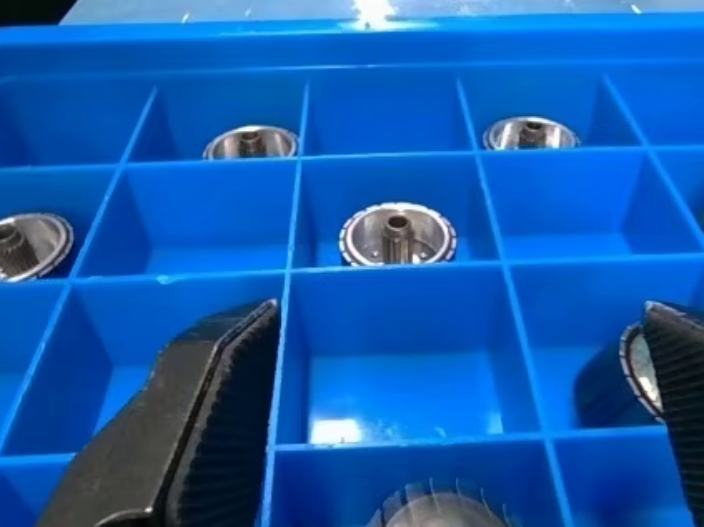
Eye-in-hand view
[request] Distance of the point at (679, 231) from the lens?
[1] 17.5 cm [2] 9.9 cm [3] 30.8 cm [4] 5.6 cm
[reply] 1
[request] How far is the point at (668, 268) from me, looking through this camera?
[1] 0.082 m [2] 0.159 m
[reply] 2
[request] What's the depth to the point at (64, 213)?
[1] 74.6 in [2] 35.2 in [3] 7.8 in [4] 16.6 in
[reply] 3
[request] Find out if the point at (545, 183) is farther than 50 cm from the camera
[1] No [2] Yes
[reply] 1
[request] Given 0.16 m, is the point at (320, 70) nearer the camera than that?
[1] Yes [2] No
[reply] 2
